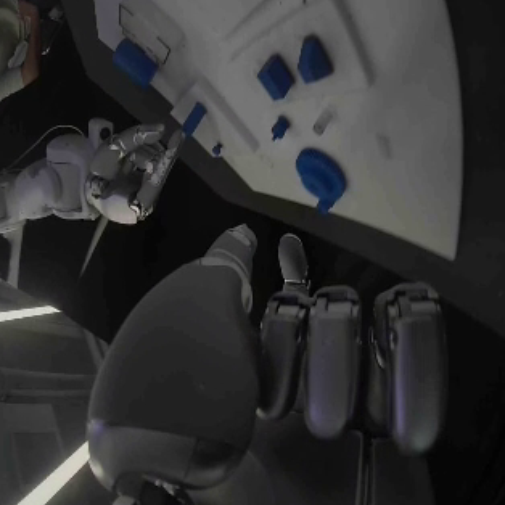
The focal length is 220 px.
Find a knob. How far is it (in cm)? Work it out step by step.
Pixel: (320, 177)
Edges: (303, 149), (338, 199)
Size in pixels = √((338 − 303)² + (199 − 149)²) = 61 px
Real size ≈ 6.1 cm
Distance = focal length × real size / size in pixels = 220 × 6.1 / 61 = 22.0 cm
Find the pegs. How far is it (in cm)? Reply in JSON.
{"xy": [314, 63], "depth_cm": 9.9}
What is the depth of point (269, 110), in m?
0.196
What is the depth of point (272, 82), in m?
0.127
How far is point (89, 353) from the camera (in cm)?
248.5
